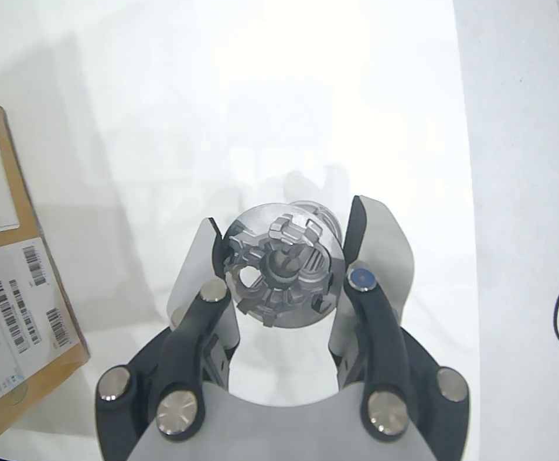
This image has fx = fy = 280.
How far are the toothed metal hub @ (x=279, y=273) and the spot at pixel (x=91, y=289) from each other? Approx. 21.2 cm
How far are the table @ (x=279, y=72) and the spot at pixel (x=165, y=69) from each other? Approx. 8.3 cm
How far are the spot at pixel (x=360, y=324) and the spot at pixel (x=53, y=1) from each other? Approx. 30.6 cm
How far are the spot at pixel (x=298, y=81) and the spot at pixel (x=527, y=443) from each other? Approx. 126.2 cm
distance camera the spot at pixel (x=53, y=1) Approx. 19.7 cm
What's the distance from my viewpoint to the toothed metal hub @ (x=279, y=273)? Approx. 11.6 cm
